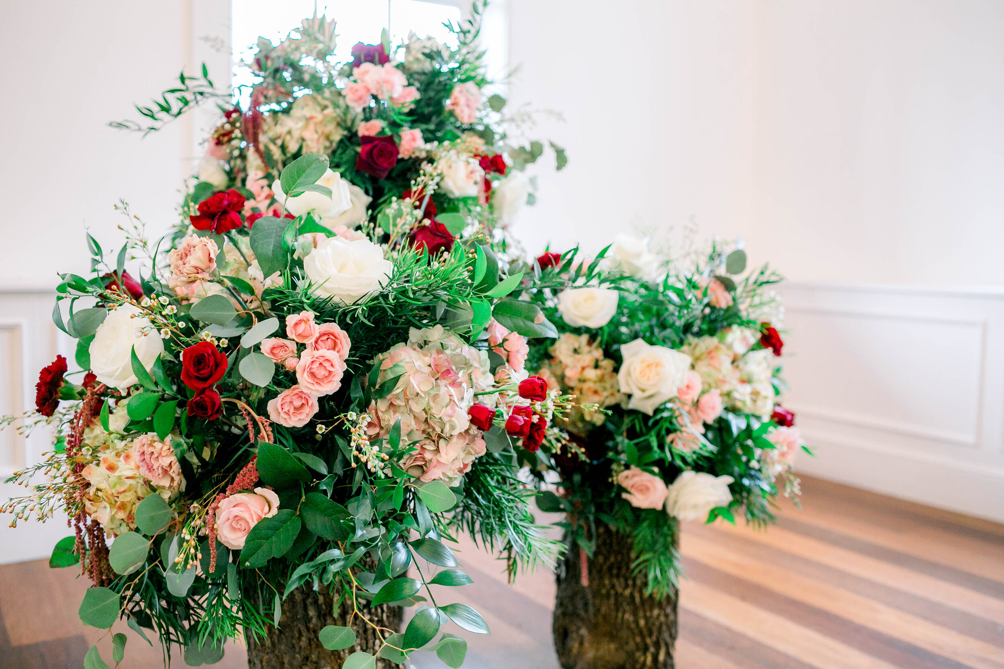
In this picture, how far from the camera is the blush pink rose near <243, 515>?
About 103.0 centimeters
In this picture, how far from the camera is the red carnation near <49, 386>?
About 119.2 centimeters
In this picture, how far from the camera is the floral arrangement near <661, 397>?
About 153.5 centimeters
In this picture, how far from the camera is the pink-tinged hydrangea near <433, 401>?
About 110.5 centimeters
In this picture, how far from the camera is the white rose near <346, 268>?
About 108.0 centimeters
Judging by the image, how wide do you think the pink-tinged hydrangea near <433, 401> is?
About 12.9 centimeters
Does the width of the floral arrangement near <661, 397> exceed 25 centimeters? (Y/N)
Y
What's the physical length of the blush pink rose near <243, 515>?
About 6.8 centimeters
